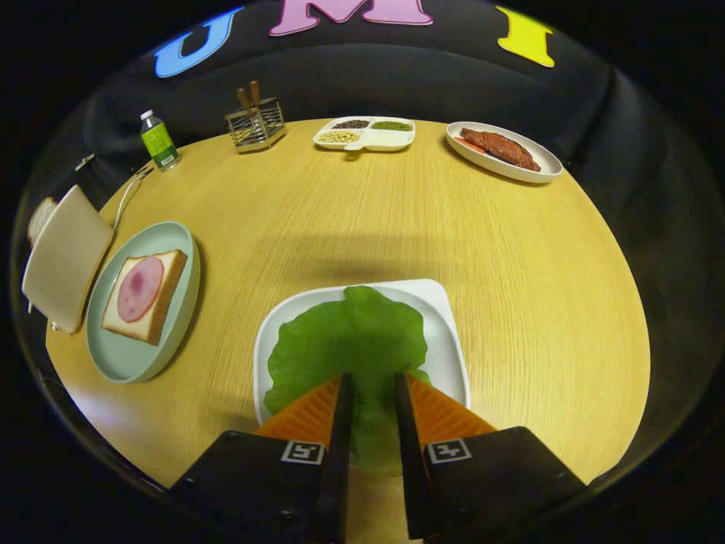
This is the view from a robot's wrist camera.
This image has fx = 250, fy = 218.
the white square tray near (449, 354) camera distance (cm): 16
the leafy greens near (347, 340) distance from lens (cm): 16
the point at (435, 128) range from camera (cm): 41
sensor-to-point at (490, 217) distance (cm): 25
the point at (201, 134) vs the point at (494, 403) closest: point at (494, 403)
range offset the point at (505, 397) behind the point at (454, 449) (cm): 8
